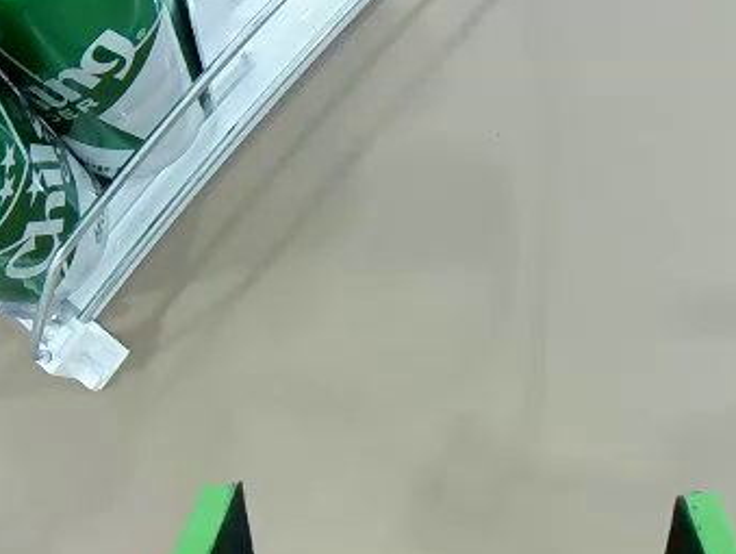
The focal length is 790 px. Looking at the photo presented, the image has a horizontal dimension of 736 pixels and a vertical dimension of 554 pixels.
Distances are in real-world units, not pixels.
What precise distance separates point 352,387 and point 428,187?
0.246 ft

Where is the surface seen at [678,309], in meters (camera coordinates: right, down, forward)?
(0.114, 0.012, 0.273)

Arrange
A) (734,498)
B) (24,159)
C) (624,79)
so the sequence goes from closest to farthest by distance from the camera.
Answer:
(24,159) → (734,498) → (624,79)

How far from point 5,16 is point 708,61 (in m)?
0.26

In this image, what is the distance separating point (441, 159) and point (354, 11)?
6.6 centimetres

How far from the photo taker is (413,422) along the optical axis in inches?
10.33

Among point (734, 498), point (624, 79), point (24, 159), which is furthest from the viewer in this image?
point (624, 79)

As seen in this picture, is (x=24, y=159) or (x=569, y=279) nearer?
(x=24, y=159)

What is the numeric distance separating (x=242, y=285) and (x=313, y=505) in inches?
3.08

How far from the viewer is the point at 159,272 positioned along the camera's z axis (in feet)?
0.87

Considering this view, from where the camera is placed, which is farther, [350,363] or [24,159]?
[350,363]

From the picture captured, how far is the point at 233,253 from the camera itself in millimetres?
268

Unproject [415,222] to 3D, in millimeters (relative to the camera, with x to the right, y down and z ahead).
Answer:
(17, -19, 273)

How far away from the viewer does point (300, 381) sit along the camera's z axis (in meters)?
0.26

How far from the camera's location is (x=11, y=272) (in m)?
0.20

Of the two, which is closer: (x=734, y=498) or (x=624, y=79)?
(x=734, y=498)

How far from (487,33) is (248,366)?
151 millimetres

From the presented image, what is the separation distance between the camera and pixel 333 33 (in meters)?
0.28

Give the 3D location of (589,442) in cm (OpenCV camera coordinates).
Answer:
(7.8, 5.8, 26.4)

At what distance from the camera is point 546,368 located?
0.27 metres

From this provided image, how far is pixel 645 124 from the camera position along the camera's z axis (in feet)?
0.93

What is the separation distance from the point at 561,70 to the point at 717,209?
8.1 cm

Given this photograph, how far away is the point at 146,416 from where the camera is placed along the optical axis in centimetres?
25.8
